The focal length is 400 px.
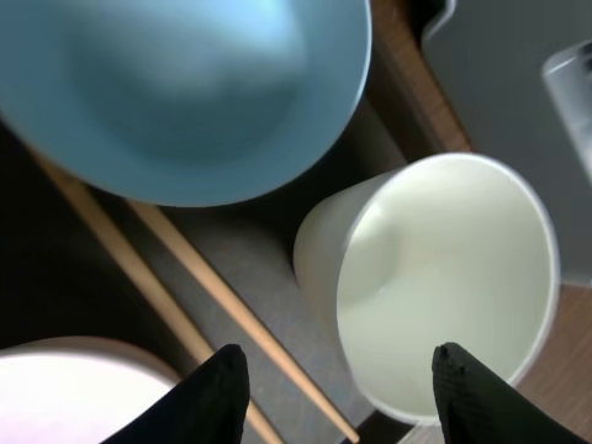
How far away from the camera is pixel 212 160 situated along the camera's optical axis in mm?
156

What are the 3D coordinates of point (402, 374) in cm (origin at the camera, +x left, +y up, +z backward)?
(-3.6, -5.1, -13.1)

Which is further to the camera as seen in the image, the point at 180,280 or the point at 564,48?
the point at 180,280

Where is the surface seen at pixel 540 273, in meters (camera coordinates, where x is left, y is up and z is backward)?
(-0.076, -0.016, -0.117)

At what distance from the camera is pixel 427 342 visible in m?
0.15

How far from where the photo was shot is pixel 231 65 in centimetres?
16.9

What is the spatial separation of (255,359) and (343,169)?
95mm

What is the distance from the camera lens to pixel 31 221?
15.9 centimetres

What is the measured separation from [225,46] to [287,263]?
9.6cm

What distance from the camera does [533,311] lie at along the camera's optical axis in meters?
0.12

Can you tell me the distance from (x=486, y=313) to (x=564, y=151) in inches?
3.32

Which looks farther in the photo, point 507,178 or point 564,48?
point 564,48

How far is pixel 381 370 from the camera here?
0.13 metres

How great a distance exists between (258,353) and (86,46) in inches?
5.52

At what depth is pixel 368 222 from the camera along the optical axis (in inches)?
7.29

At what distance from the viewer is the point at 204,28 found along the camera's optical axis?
16.6 cm

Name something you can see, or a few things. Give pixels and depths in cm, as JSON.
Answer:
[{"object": "pale green cup", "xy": [434, 284], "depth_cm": 16.2}, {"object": "chopsticks", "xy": [236, 312], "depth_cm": 17.9}, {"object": "blue bowl", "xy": [174, 85], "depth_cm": 16.6}]
